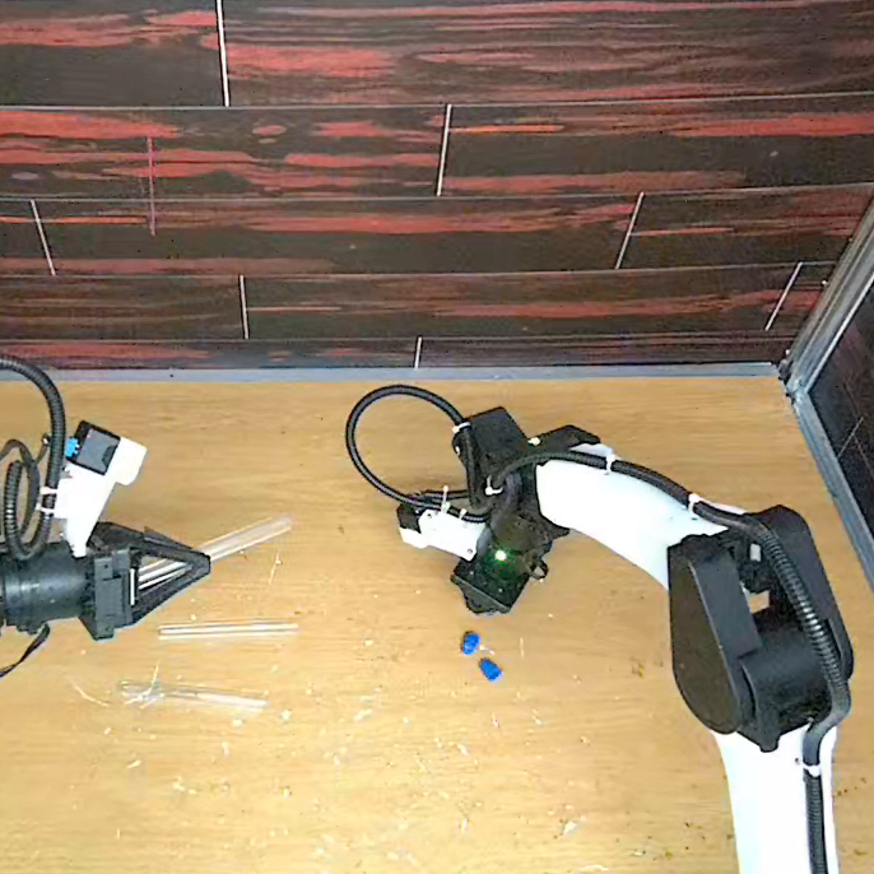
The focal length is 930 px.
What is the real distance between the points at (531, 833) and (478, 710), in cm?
12.5
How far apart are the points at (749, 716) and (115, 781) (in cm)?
57.7
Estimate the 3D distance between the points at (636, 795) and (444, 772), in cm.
18.1
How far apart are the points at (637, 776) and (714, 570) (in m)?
0.40
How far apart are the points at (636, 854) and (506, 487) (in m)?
0.36
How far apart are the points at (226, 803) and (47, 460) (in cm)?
40.6
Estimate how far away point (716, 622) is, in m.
0.57
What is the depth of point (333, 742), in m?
0.91
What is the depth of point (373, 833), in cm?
85.7
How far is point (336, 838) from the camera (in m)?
0.85
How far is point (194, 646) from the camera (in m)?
0.98
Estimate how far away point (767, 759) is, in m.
0.59
